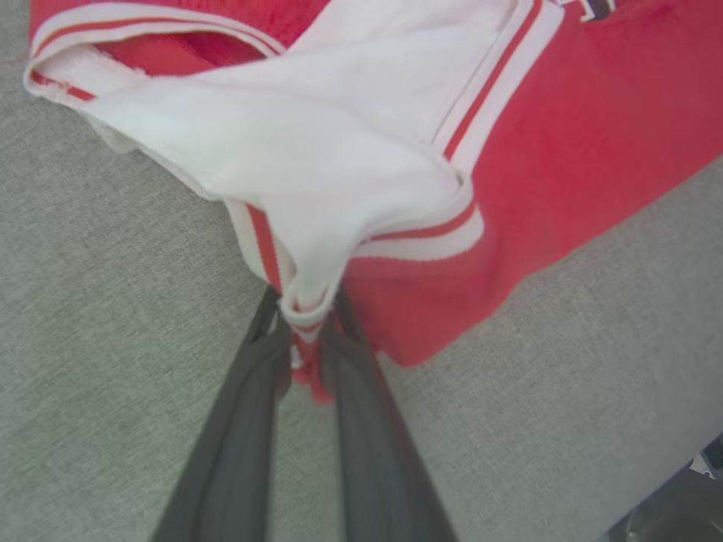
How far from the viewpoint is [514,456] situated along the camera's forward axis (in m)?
0.159

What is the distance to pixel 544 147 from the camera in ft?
0.471

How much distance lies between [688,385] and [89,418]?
0.819 ft

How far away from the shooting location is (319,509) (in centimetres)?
14.0

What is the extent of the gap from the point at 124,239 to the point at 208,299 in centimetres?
3.7

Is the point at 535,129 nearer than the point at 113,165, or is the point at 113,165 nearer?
the point at 113,165

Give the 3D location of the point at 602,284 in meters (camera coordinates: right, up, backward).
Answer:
(0.098, -0.006, -0.160)

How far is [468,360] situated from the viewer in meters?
0.149

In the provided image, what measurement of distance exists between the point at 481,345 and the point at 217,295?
10.3 centimetres

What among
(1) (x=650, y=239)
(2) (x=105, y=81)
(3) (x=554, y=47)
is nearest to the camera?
(2) (x=105, y=81)

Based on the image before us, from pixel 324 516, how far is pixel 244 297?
8.7cm

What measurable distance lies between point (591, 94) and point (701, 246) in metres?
0.087

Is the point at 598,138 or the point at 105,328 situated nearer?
the point at 105,328

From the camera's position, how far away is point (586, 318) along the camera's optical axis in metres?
0.159

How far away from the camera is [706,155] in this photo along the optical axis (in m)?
0.160

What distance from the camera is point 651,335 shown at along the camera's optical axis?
0.553ft

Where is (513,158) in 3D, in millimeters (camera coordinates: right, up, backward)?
(56, 42, -141)

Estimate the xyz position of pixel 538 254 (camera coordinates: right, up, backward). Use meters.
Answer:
(0.067, 0.007, -0.147)

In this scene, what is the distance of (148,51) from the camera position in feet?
0.384

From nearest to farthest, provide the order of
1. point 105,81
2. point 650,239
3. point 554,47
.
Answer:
point 105,81, point 554,47, point 650,239

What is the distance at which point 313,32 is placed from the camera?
0.417 ft

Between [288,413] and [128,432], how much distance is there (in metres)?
0.058
